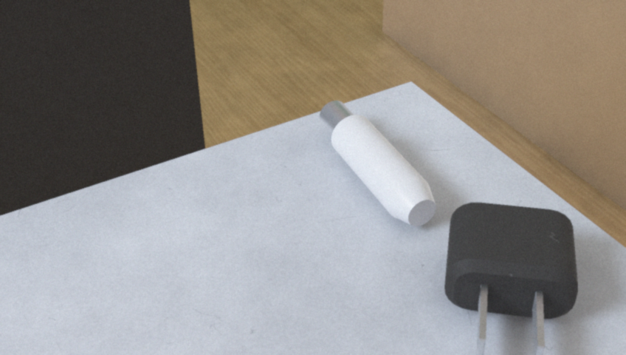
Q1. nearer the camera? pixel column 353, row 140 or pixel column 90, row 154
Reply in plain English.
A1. Between pixel column 353, row 140 and pixel column 90, row 154, the one closer to the camera is pixel column 353, row 140.

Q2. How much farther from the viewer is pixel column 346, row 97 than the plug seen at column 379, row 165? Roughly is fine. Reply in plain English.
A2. The depth gap between the plug seen at column 379, row 165 and the farther pixel column 346, row 97 is 1.38 m.

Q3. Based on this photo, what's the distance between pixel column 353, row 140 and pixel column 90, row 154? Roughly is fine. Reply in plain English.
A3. Straight-line distance, pixel column 353, row 140 to pixel column 90, row 154: 0.32 m.

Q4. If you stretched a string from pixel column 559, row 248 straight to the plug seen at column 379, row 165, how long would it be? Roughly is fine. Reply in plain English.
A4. Straight-line distance, pixel column 559, row 248 to the plug seen at column 379, row 165: 0.06 m.

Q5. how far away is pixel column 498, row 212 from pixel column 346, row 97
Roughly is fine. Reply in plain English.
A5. The direct distance between pixel column 346, row 97 and pixel column 498, row 212 works out to 1.41 m.

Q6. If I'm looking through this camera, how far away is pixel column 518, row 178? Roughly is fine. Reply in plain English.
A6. Pixel column 518, row 178 lies at roughly 0.26 m from the camera.

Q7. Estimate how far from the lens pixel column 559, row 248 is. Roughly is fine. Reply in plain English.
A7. Relative to the camera, pixel column 559, row 248 sits at a depth of 0.21 m.

